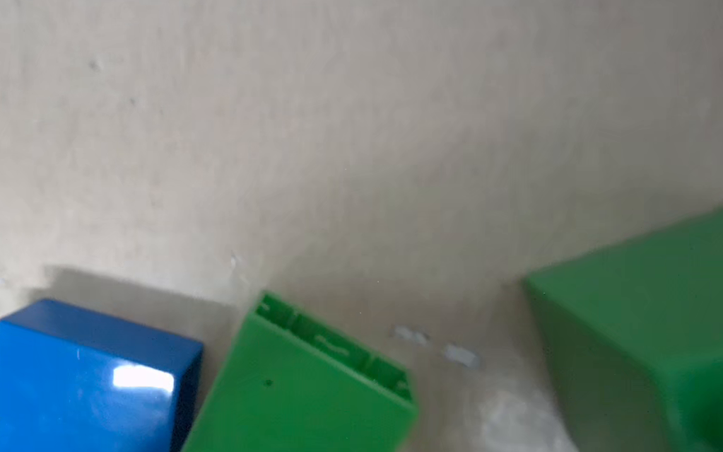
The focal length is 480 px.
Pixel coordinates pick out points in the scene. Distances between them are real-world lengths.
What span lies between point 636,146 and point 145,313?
0.09m

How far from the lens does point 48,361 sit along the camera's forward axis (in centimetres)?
7.2

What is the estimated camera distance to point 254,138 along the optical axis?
0.09 m

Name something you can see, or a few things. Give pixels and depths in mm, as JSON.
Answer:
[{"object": "blue brick", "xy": [87, 406], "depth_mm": 74}]

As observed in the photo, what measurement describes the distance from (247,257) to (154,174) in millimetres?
23

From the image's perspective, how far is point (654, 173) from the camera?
9.0 cm

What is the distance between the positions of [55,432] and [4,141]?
0.06m

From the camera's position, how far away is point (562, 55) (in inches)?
3.44

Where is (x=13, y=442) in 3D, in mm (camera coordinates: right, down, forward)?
(-65, 38, 74)

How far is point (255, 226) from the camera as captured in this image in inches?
3.46

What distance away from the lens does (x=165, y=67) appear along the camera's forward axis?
8.4 cm

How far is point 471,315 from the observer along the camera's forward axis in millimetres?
92

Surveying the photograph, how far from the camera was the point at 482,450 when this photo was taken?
95mm

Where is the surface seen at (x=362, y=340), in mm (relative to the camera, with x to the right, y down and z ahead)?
(-1, 20, 92)
